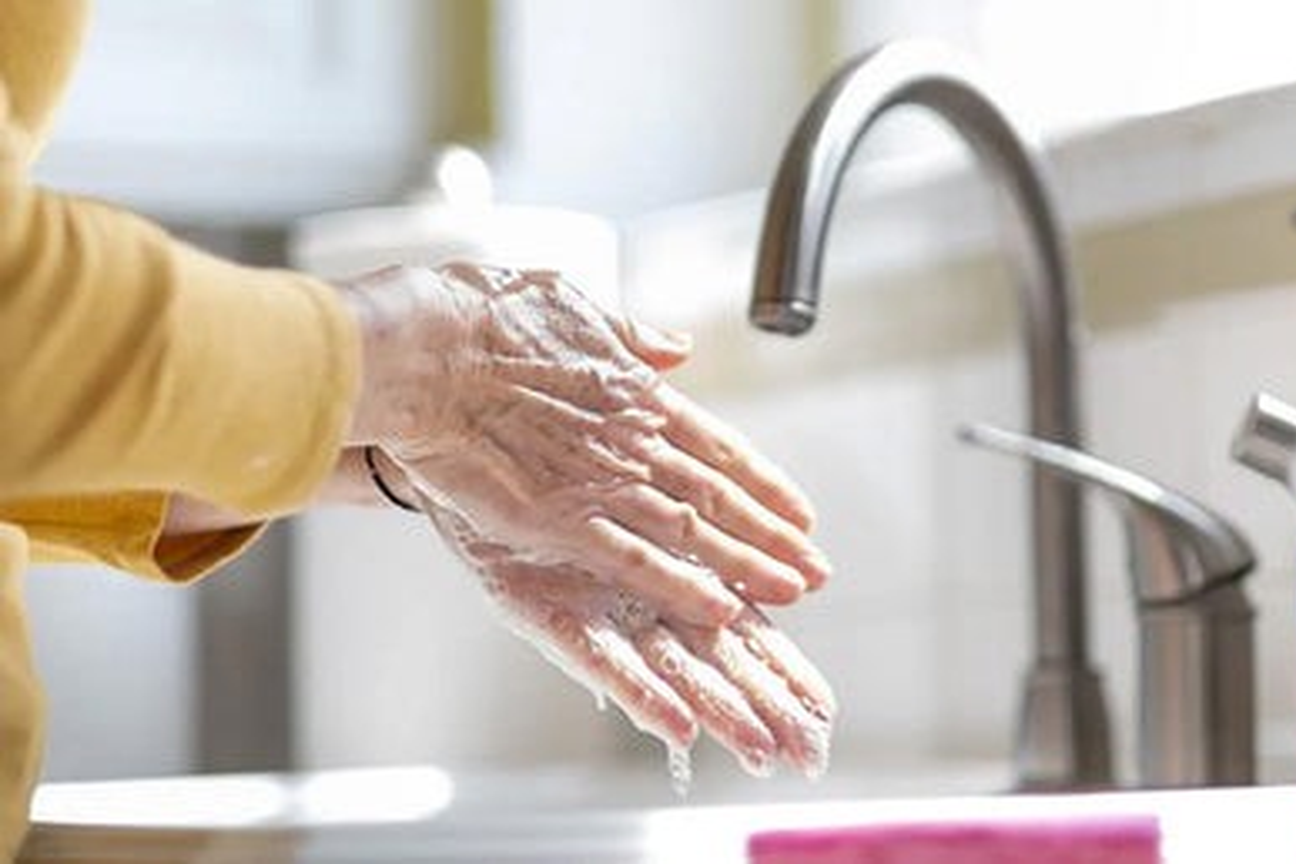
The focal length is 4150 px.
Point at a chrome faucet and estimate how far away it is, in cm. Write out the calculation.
Pixel: (1046, 353)
Edges: (865, 58), (1106, 781)
Size in the image = sqrt((1106 - 865)**2 + (781 - 58)**2) = 762 px
True size ~ 36.7 cm
Depth = focal length * true size / size in the image = 4150 * 36.7 / 762 = 199.9 cm
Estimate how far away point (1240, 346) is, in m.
2.10
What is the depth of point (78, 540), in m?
1.73
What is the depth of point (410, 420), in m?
1.53
